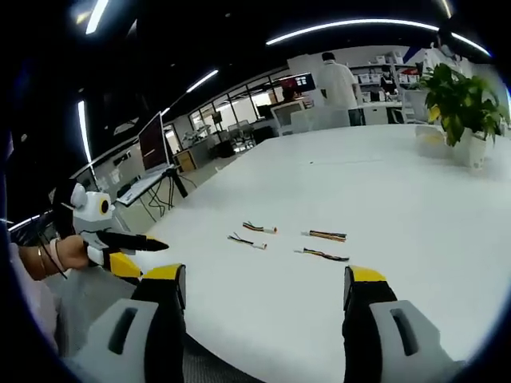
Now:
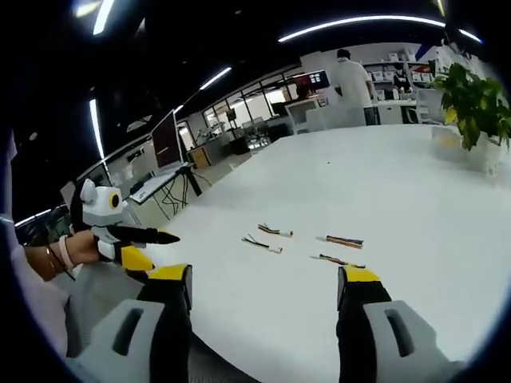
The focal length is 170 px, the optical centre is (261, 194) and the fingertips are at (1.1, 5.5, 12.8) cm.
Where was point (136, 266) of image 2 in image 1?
[125, 272]
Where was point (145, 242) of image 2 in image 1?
[134, 249]
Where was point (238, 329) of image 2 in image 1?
[227, 327]
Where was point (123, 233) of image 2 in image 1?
[112, 239]
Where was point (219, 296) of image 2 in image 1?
[208, 294]
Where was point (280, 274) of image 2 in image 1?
[265, 269]
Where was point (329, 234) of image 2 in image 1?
[313, 229]
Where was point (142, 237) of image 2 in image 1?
[131, 244]
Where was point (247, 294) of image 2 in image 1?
[234, 290]
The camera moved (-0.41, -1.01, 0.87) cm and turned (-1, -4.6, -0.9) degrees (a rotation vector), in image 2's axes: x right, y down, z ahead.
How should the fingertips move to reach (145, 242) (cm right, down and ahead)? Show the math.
In image 1: (134, 249)
Lens distortion: too large to triangulate
Estimated depth ≈ 23.5 cm
Right of the camera ≈ -20.0 cm
Down from the camera ≈ 8.3 cm
Offset = (right, down, depth) - fingertips = (-20.0, 8.3, 23.5) - (1.1, 5.5, 12.8) = (-21.1, 2.8, 10.7) cm
Between the fingers? no
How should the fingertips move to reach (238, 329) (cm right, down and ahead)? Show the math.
In image 1: (227, 327)
Lens distortion: too large to triangulate
Estimated depth ≈ 18.1 cm
Right of the camera ≈ -3.2 cm
Down from the camera ≈ 19.2 cm
Offset = (right, down, depth) - fingertips = (-3.2, 19.2, 18.1) - (1.1, 5.5, 12.8) = (-4.3, 13.7, 5.3) cm
Between the fingers? no
